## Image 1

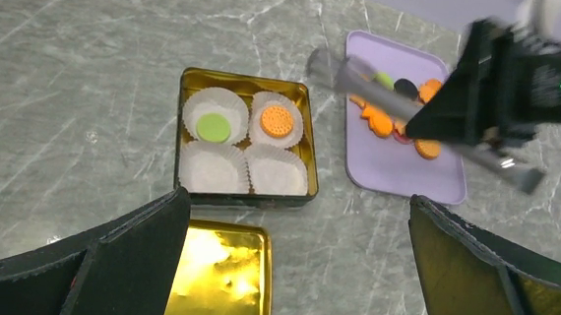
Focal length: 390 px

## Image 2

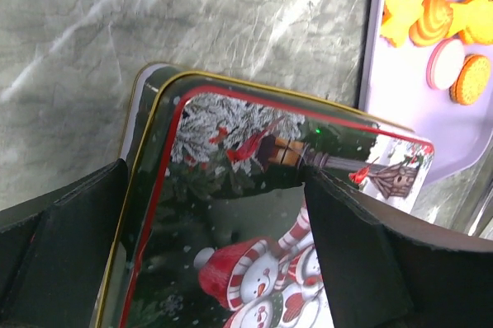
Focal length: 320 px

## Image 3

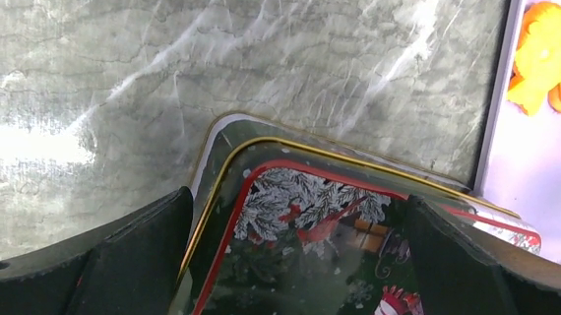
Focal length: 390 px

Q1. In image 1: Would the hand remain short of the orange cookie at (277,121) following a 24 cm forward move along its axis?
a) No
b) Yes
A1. b)

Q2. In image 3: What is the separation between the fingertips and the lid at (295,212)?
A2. 1.6 cm

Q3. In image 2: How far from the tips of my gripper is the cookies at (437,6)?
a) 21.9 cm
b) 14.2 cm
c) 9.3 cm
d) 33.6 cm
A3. a)

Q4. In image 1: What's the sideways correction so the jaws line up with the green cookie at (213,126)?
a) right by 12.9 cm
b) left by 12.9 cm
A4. b)

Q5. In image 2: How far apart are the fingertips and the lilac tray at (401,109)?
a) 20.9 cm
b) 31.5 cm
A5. a)

